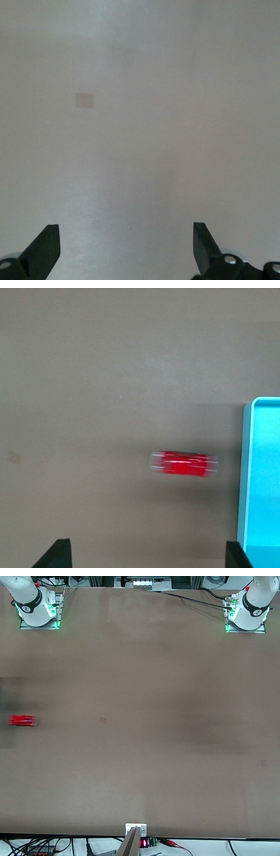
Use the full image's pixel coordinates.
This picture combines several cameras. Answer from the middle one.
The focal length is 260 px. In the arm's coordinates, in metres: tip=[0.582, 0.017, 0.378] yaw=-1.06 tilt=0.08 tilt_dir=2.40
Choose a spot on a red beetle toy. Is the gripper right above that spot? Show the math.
Red beetle toy: pixel (185, 463)
Going straight down, the gripper lands at: (174, 458)
Error right in the picture ≈ 0.020 m
Error up in the picture ≈ -0.009 m
Picture right, in the arm's axes = (cos(yaw), sin(yaw)) = (cos(-1.06), sin(-1.06)) = (0.489, -0.872)
Picture up, in the arm's axes = (-sin(yaw), cos(yaw)) = (0.872, 0.489)
Move = error right * picture right + error up * picture up = 0.020 * (0.489, -0.872) + (-0.009) * (0.872, 0.489) = (0.002, -0.022) m
Goal = tip + move = (0.582, 0.017) + (0.002, -0.022) = (0.584, -0.005) m
Distance to move = sqrt(0.002^2 + (-0.022)^2) = 0.022 m
Lined up (within 0.02 m)? 0.022 >= 0.02, so no
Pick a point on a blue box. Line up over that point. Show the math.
Blue box: pixel (245, 479)
Going straight down, the gripper lands at: (174, 458)
Error right in the picture ≈ 0.129 m
Error up in the picture ≈ -0.036 m
Picture right, in the arm's axes = (cos(yaw), sin(yaw)) = (cos(-1.06), sin(-1.06)) = (0.489, -0.872)
Picture up, in the arm's axes = (-sin(yaw), cos(yaw)) = (0.872, 0.489)
Move = error right * picture right + error up * picture up = 0.129 * (0.489, -0.872) + (-0.036) * (0.872, 0.489) = (0.032, -0.130) m
Goal = tip + move = (0.582, 0.017) + (0.032, -0.130) = (0.614, -0.113) m
Distance to move = sqrt(0.032^2 + (-0.130)^2) = 0.134 m
Already lined up (within 0.02 m)? 0.134 >= 0.02, so no
